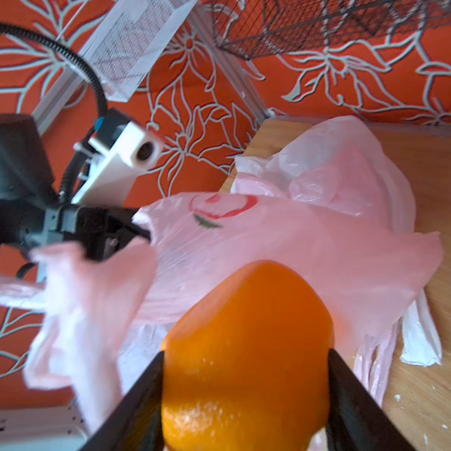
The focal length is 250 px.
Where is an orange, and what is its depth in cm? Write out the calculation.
Position in the image: (246, 346)
Edges: (165, 355), (327, 355)
Apparent span = 327 - 165 = 162 px
Real span ≈ 5.3 cm
Distance from the camera = focal length · real span / apparent span = 250 · 5.3 / 162 = 8.2 cm
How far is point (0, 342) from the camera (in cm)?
58.9
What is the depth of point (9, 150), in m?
0.22
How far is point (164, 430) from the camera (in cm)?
7.6
